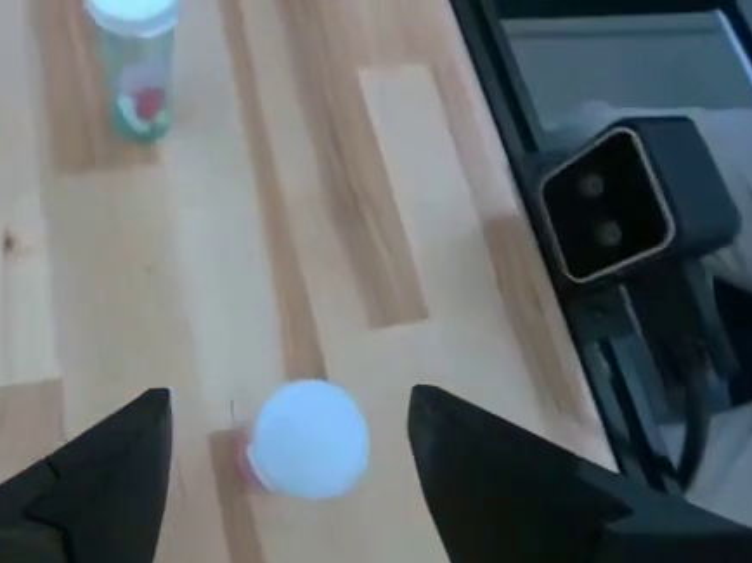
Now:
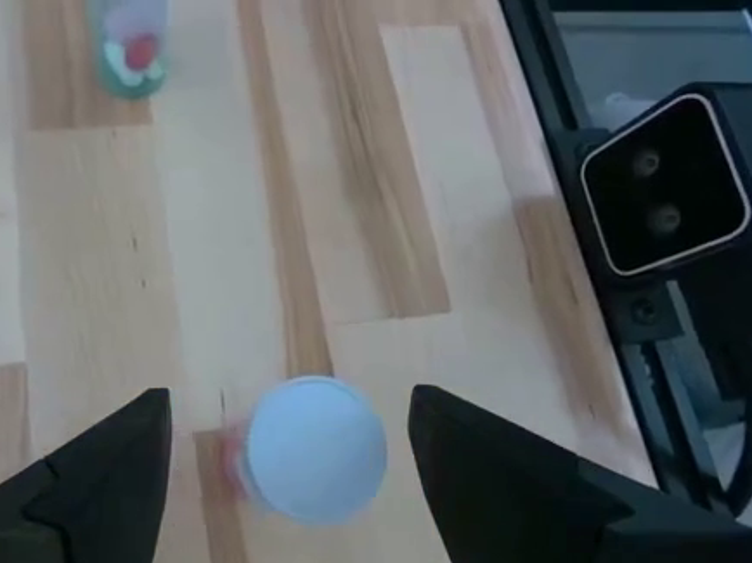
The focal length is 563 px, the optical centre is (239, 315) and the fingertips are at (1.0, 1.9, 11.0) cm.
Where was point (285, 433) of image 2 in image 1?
[285, 430]
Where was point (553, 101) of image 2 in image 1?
[515, 129]
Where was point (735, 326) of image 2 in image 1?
[669, 321]
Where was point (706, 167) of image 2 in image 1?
[637, 190]
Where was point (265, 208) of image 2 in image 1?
[262, 234]
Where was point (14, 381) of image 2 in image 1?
[52, 394]
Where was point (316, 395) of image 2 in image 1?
[312, 396]
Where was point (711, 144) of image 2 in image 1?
[640, 171]
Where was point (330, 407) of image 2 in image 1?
[324, 407]
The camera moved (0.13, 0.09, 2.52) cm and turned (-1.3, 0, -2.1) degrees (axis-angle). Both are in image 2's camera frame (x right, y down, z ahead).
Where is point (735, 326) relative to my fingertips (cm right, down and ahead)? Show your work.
In image 1: (669, 321)
Lens distortion: small
With the camera's turn undone = (669, 321) rotated by (1.3, 0, 2.1) degrees = (669, 324)
Disparity in x = 669 - 735 = -66 px
Pixels from centre = 669 - 239 = 430 px
Depth = (focal length * move right - pixels from centre * move ahead) / disparity = (563 * 0.13 - 430 * 2.52) / (-66) = (73.19 - 1083.6) / (-66) = -1010.41 / (-66) = 15.3 cm
Right of the camera ~ 13.7 cm
Down from the camera ~ 0.3 cm
Offset = (right, down, depth) - fingertips = (13.7, 0.3, 15.3) - (1.0, 1.9, 11.0) = (12.7, -1.6, 4.3) cm
Between the fingers? no
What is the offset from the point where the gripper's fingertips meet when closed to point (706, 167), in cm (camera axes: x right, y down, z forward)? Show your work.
In image 1: (637, 190)
Lens distortion: small
With the camera's turn undone = (637, 190) rotated by (1.3, 0, 2.1) degrees = (644, 191)
Disparity in x = 644 - 706 = -62 px
Pixels from centre = 644 - 239 = 405 px
Depth = (focal length * move right - pixels from centre * move ahead) / disparity = (563 * 0.13 - 405 * 2.52) / (-62) = (73.19 - 1020.6) / (-62) = -947.41 / (-62) = 15.3 cm
Right of the camera ~ 12.9 cm
Down from the camera ~ -4.1 cm
Offset = (right, down, depth) - fingertips = (12.9, -4.1, 15.3) - (1.0, 1.9, 11.0) = (11.9, -6.0, 4.3) cm
Between the fingers? no
